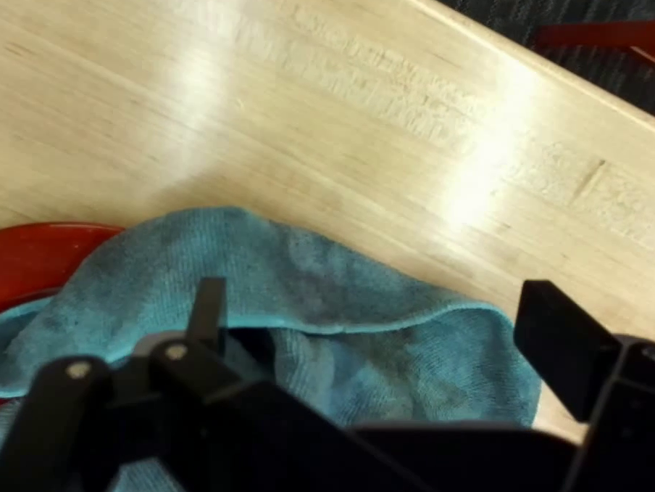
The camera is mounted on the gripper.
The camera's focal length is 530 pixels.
The surface at 50,403 is at a depth of 9 centimetres.
The surface at 300,363 has a depth from the camera of 23 centimetres.
Seen from the camera, the surface at 121,108 lies at a depth of 24 centimetres.
The z-distance from the camera to the surface at 574,148 is 26 centimetres.
The z-distance from the camera to the surface at 101,51 is 23 centimetres.
Along the camera's viewing axis, the surface at 290,215 is 26 centimetres out.
